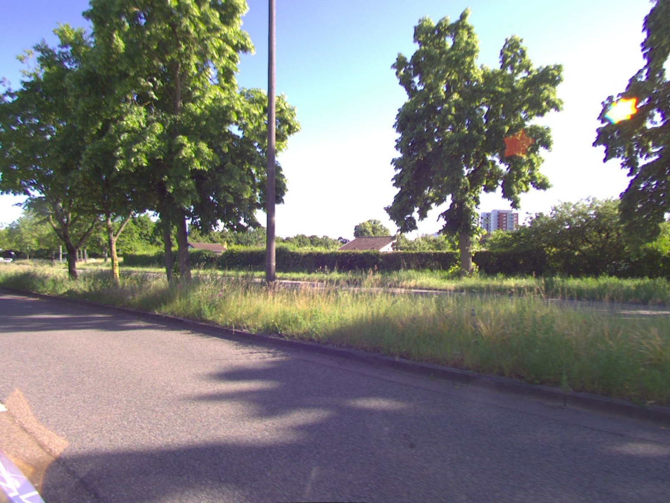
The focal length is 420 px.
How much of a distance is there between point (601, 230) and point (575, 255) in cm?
384

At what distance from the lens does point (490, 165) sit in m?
22.2

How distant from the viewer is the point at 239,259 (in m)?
44.6

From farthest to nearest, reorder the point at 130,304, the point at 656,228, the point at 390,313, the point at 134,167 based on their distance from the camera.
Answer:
the point at 656,228 > the point at 130,304 > the point at 134,167 > the point at 390,313

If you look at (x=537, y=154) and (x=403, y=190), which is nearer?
(x=537, y=154)

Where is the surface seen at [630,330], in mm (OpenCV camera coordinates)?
(3700, 961, 5323)

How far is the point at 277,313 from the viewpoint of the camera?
27.5 ft

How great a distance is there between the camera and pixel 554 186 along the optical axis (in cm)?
2342

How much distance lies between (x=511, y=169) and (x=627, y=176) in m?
4.77

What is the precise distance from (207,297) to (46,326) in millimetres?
3653

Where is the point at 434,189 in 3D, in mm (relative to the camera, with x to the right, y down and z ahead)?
(5475, -3329, 23078)

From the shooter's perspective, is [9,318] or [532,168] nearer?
[9,318]

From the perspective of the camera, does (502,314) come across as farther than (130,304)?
No

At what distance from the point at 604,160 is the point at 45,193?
76.8 ft

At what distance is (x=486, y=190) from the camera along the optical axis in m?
25.8

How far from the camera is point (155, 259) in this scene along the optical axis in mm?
57135

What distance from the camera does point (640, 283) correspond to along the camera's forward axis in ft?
61.0

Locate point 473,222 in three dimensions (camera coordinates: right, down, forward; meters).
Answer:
(7.54, -1.53, 22.87)

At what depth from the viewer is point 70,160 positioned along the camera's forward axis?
536 inches

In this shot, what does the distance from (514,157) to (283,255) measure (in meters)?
24.9

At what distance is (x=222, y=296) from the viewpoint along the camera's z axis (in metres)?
10.3

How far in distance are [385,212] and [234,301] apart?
16.7 m

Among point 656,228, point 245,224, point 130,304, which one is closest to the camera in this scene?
point 130,304
